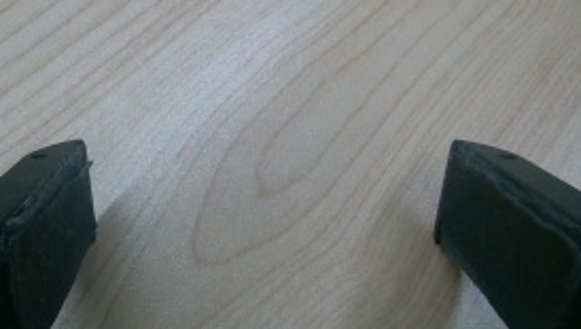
From the look of it, the spot at pixel [204, 209] is 10.5 cm from the camera.
The distance between the lens and the spot at pixel [219, 92] is 12.0 cm.
The segment joining the spot at pixel [276, 79] and the spot at pixel [266, 73] has a length of 0.3 cm.
The nearer to the camera, of the spot at pixel [418, 243] and the spot at pixel [509, 39], is the spot at pixel [418, 243].
Measured point to point, the spot at pixel [204, 209] and the spot at pixel [399, 179] are 4.8 cm apart.
The spot at pixel [266, 73] lies at roughly 12.4 cm from the camera.
The camera is separated from the spot at pixel [399, 179] by 11.6 cm.
The depth of the spot at pixel [276, 79] is 12.4 cm.
